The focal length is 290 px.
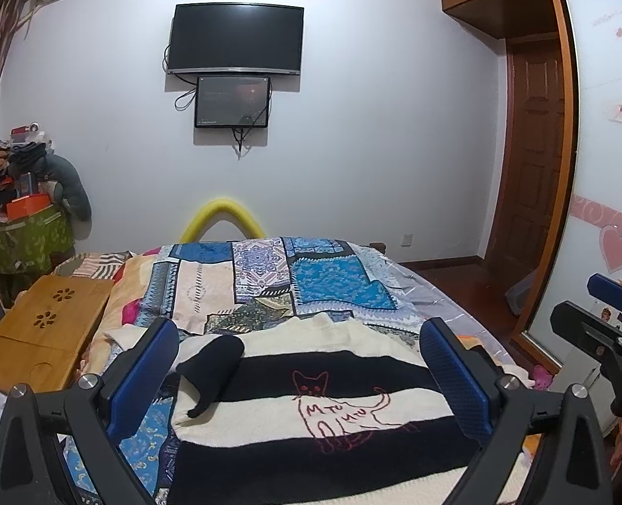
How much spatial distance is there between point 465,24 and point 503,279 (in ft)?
6.893

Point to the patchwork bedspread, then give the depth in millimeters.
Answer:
[270, 283], 825 millimeters

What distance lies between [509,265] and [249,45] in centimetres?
239.7

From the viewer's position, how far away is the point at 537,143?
1566mm

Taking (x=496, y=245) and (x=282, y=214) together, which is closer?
(x=282, y=214)

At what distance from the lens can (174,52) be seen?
1.142m

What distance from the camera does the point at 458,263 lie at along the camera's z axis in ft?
7.511

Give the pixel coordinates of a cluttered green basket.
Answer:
[25, 236]

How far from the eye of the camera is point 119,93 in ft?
3.908

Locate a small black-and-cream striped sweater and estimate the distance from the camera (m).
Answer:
(298, 425), 0.310 m

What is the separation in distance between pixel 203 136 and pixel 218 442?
5.001ft

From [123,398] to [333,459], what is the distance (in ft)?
0.847

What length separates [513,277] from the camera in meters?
1.910

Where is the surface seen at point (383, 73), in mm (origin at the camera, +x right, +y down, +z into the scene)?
(473, -1127, 1547)

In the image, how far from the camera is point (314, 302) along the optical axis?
26.30 inches

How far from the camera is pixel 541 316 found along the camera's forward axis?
1.136 meters

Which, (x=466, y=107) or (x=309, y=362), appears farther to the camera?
(x=466, y=107)

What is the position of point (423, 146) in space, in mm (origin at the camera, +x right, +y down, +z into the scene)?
(788, -726, 1814)

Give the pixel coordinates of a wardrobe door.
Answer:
(619, 170)

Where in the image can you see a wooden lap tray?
(44, 335)

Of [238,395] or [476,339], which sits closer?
[238,395]

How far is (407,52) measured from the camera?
1.521m
